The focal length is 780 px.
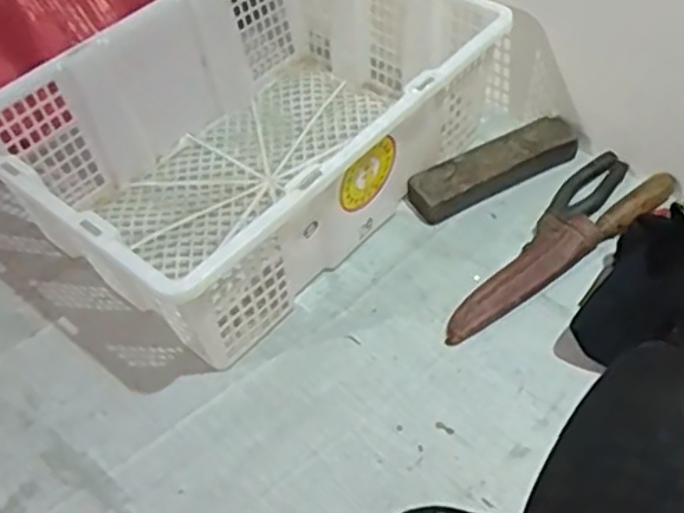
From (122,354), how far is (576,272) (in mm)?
451

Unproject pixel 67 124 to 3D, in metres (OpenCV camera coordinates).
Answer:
(-0.291, -0.142, 0.848)

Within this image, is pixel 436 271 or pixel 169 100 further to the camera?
pixel 169 100

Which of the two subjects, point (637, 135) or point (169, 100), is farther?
point (169, 100)

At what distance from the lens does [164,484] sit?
0.666 metres

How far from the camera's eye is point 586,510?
10.44 inches

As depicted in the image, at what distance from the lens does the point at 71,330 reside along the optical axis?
0.790 meters

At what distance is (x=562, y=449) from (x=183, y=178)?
28.56 inches

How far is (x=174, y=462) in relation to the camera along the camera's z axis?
0.681 meters

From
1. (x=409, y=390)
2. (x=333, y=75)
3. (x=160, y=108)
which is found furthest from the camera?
(x=333, y=75)

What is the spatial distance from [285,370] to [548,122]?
41.9 centimetres

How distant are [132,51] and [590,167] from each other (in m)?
0.523

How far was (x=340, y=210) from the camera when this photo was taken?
0.748m

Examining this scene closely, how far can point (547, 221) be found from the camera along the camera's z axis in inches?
31.66

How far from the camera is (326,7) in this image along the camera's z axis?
98.7 cm

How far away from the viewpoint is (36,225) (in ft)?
2.869

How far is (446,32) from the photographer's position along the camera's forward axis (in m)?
0.860

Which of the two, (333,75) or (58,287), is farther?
(333,75)

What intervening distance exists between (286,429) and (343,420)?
5.1 centimetres

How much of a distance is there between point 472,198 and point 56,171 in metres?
0.456

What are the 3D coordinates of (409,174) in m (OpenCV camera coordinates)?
(0.075, -0.090, 0.845)

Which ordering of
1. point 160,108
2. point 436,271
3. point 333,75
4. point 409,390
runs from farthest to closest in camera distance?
point 333,75
point 160,108
point 436,271
point 409,390

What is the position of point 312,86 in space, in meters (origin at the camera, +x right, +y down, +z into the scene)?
(-0.036, -0.222, 1.016)
